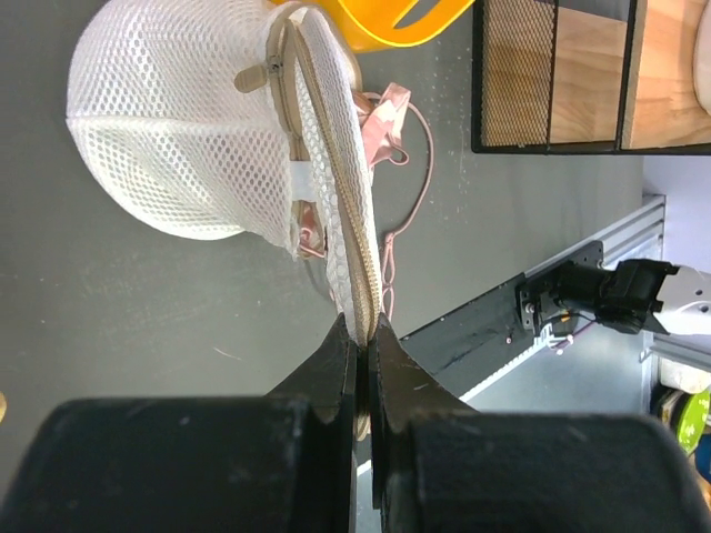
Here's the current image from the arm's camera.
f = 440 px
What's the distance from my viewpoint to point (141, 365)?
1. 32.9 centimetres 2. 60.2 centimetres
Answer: 1
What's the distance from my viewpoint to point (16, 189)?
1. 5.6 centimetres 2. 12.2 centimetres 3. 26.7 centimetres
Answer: 3
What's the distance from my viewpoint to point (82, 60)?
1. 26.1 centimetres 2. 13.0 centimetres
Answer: 1
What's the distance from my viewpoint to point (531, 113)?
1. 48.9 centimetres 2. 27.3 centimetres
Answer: 1
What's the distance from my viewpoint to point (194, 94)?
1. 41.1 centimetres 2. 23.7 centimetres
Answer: 2
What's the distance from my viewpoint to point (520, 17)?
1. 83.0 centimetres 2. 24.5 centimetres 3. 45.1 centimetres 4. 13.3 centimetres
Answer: 3
